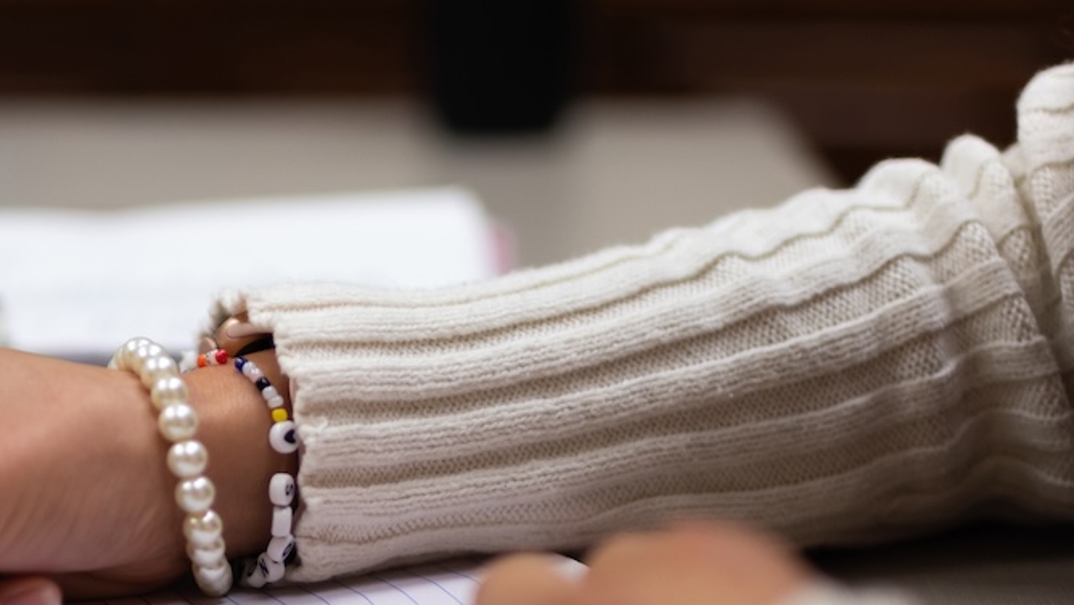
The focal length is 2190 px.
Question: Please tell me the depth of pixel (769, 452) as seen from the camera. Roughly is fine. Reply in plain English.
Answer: Its depth is about 18 inches.

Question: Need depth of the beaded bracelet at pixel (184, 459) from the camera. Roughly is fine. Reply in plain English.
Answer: The beaded bracelet at pixel (184, 459) sits about 17 inches away.

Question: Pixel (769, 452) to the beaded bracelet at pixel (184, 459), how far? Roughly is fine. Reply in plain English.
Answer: They're about 5 inches apart.

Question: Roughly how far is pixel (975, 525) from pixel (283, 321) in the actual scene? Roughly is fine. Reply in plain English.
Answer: My estimate is 7 inches.

